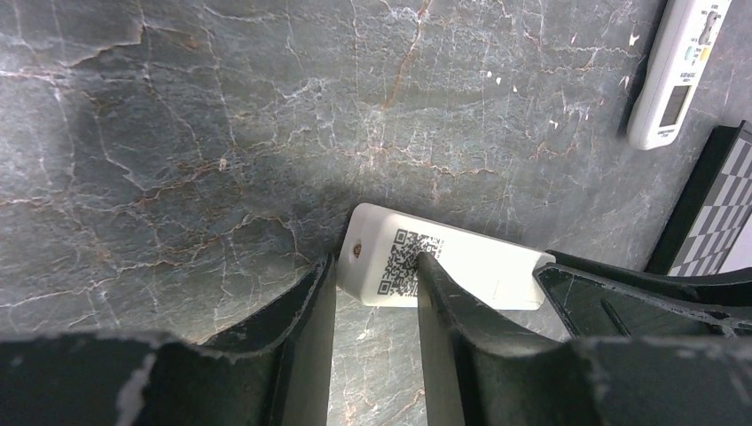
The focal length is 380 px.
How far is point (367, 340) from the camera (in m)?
0.185
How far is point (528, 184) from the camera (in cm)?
21.7
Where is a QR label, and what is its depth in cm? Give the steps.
Pixel: (411, 243)
Edge pixels: (401, 296), (421, 234)
Span in pixels = sqrt((421 - 401)**2 + (296 - 234)**2) = 65 px
Real span ~ 2.6 cm
Distance from the camera = focal length * real span / span in pixels = 380 * 2.6 / 65 = 15.2 cm
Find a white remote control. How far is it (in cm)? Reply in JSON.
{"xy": [693, 17], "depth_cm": 21.3}
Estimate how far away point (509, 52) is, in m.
0.166
